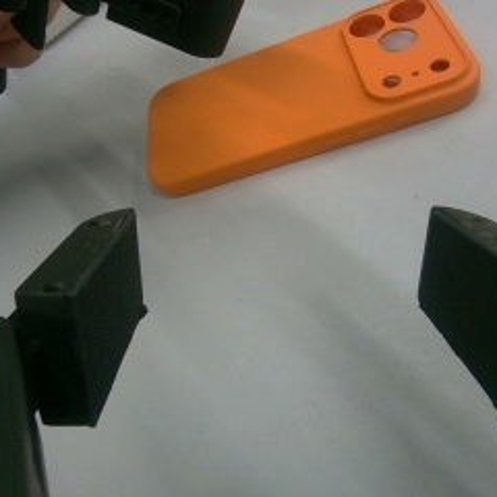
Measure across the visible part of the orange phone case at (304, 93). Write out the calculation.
Physical size ≈ 15.1 cm
Opposite edges: (148, 144), (465, 42)
Size in the image = sqrt((465 - 148)^2 + (144 - 42)^2) = 333 px
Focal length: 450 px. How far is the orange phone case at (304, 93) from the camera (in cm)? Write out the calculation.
Depth = focal length * physical size / size in the image = 450 * 15.1 / 333 = 20.4 cm
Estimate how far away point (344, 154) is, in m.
0.197
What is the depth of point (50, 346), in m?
0.071
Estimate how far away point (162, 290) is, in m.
0.190
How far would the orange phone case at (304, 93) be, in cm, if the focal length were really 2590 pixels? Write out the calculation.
Depth = focal length * physical size / size in the image = 2590 * 15.1 / 333 = 117.4 cm
